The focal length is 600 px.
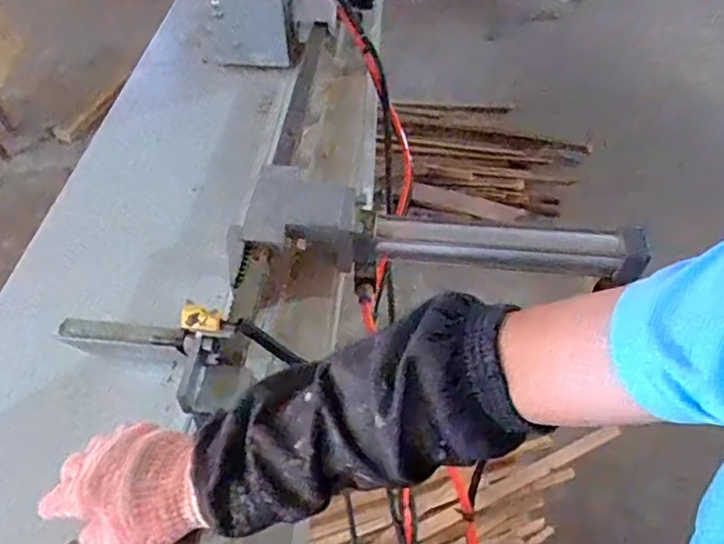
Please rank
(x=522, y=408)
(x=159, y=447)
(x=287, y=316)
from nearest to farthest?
(x=522, y=408), (x=159, y=447), (x=287, y=316)

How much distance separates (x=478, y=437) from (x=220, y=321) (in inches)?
10.69

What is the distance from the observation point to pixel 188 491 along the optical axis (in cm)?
43.6

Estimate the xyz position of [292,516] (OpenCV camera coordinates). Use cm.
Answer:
(-4.9, 17.3, 42.2)

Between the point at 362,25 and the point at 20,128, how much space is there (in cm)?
169.9

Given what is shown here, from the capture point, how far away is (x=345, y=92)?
1001 mm

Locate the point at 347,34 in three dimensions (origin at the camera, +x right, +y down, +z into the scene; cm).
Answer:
(-2.5, -39.5, 99.9)

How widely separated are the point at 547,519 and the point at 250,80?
1.046 m

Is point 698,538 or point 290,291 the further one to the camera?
point 290,291

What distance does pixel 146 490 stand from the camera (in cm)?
44.3

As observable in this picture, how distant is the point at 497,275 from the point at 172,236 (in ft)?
1.399

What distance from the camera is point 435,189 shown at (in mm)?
1903

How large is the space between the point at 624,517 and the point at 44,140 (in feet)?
7.285

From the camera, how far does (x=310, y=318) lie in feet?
2.287

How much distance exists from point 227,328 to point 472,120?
180.0 cm

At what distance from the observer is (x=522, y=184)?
1.924 meters

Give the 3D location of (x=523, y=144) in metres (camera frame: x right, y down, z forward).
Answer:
(0.568, -0.448, 2.133)

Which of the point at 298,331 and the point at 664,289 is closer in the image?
the point at 664,289

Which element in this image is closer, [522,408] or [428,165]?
[522,408]

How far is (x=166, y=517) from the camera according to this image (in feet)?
1.442

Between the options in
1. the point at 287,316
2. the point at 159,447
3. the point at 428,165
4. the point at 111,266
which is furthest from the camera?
the point at 428,165

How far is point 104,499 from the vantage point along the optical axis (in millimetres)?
439

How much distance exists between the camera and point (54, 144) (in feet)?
7.339
